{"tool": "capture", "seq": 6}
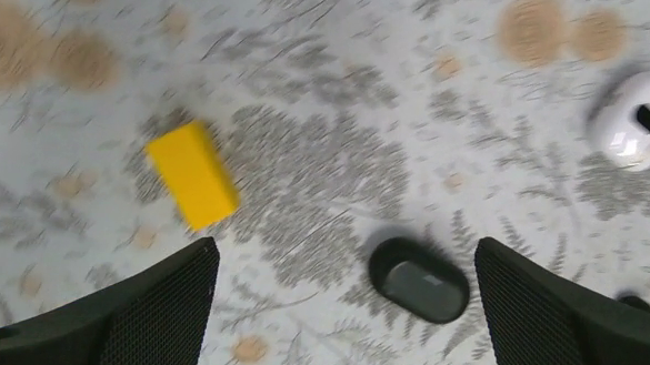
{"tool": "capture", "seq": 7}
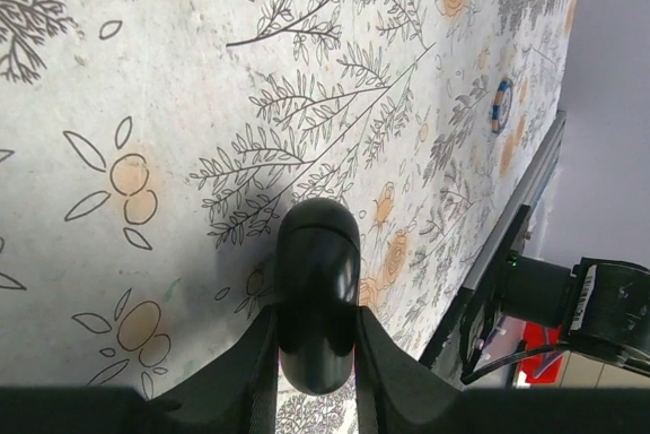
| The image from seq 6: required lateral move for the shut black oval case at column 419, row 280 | Right. |
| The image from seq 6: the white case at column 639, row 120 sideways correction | Right 15.9 cm. |
